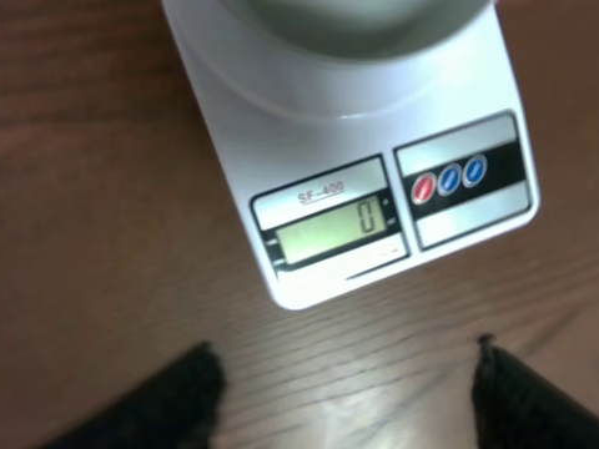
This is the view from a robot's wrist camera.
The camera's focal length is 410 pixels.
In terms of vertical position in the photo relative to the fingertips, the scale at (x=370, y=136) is further up.
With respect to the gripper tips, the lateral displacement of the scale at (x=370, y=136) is 1.0 centimetres to the right.
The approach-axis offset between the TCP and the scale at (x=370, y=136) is 12.2 centimetres.
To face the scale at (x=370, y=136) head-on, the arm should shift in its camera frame up.
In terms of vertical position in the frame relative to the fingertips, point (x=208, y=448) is further down.
